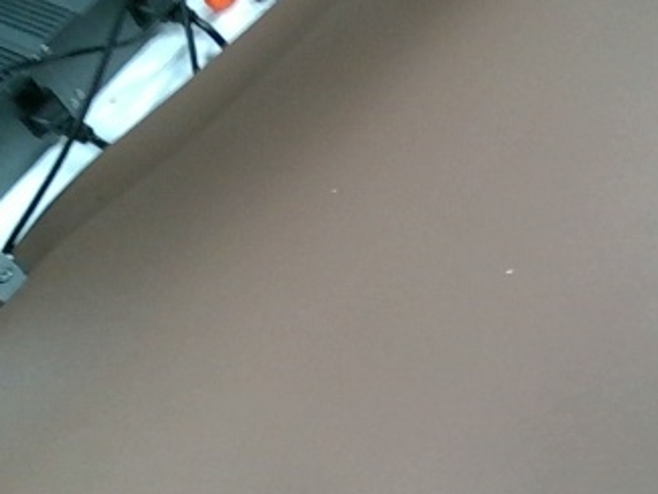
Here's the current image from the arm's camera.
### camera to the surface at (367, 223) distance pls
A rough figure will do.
49cm from the camera.

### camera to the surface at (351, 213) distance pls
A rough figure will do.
50cm from the camera.

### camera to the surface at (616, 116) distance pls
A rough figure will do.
48cm from the camera.

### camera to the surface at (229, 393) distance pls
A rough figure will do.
46cm from the camera.

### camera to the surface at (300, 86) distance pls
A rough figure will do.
58cm from the camera.

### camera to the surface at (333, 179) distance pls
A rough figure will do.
52cm from the camera.

